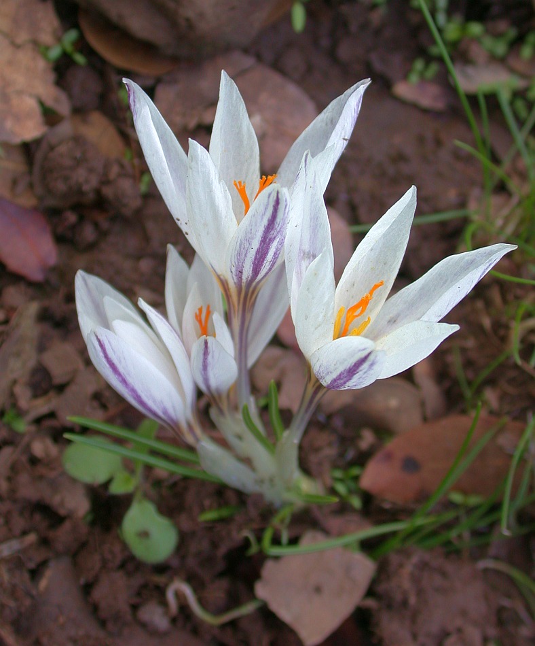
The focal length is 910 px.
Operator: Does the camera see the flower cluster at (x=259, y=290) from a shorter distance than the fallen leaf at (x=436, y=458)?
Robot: Yes
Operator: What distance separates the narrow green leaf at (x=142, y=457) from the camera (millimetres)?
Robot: 197 millimetres
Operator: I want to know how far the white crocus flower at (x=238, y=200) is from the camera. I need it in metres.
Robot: 0.181 metres
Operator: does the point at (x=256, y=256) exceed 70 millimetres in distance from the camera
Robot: Yes
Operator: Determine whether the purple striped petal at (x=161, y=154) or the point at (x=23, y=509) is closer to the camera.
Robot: The purple striped petal at (x=161, y=154)
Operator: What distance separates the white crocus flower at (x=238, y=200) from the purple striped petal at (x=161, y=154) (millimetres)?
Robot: 19 millimetres
